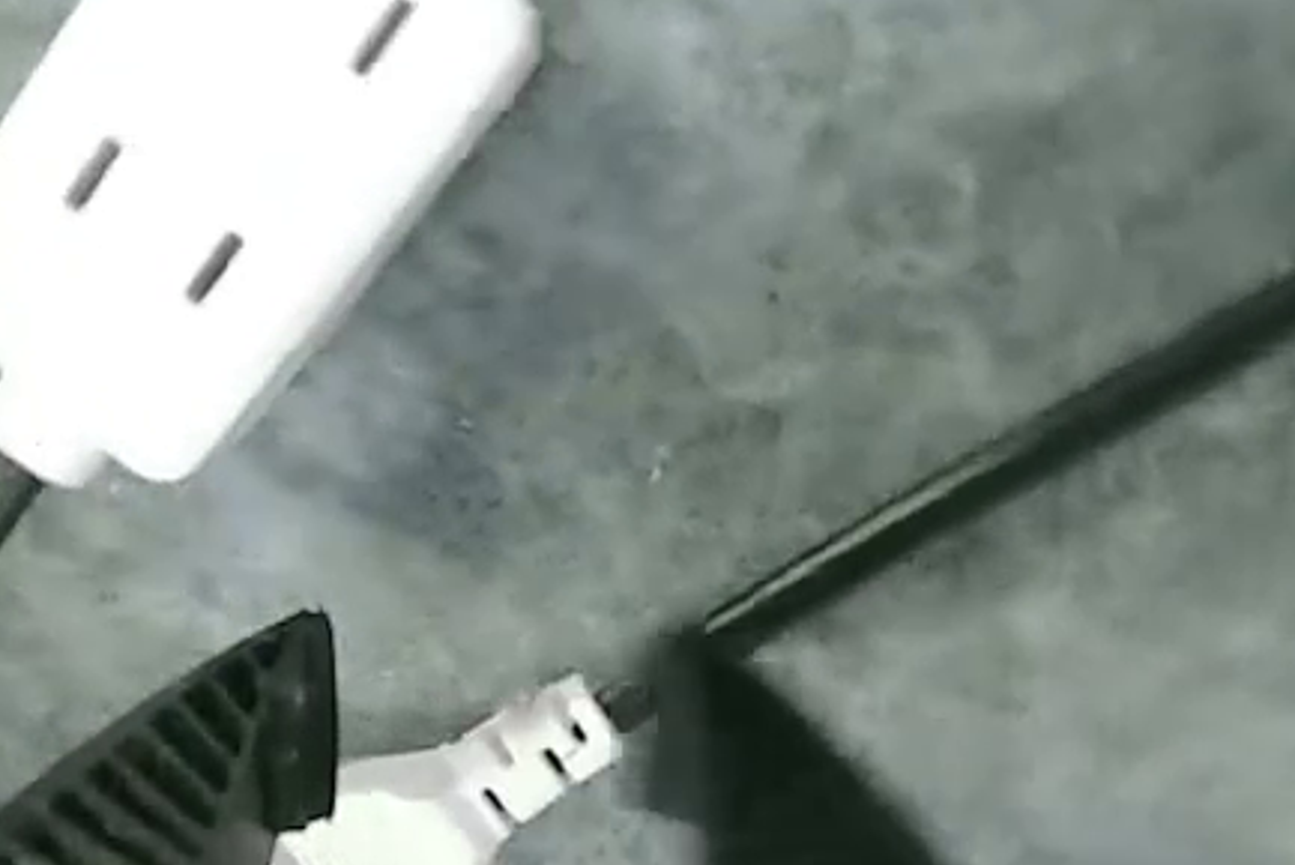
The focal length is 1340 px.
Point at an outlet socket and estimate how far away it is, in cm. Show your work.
Location: (234, 133)
Edges: (49, 48), (359, 292)
Size in pixels = sqrt((359 - 49)^2 + (292 - 48)^2) = 395 px
True size: about 3.0 cm
Depth = focal length * true size / size in pixels = 1340 * 3.0 / 395 = 10.2 cm
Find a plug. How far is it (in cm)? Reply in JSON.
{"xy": [393, 860], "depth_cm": 13.3}
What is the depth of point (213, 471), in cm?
13.3
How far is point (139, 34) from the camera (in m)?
0.10
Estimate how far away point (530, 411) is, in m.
0.13
